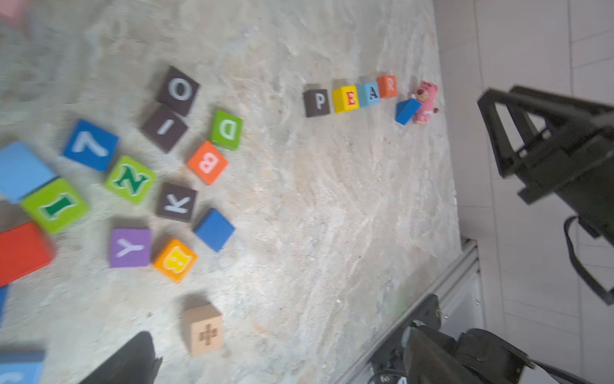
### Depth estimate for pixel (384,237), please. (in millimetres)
That's 448 mm.

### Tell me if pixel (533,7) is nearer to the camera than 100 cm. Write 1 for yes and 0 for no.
1

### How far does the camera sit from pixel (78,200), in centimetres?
Estimated at 17.3 cm.

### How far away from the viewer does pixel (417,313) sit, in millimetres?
Maybe 497 mm.

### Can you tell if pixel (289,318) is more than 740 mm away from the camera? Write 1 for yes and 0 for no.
0

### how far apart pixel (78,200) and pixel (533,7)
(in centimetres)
It comes to 76.5 cm.

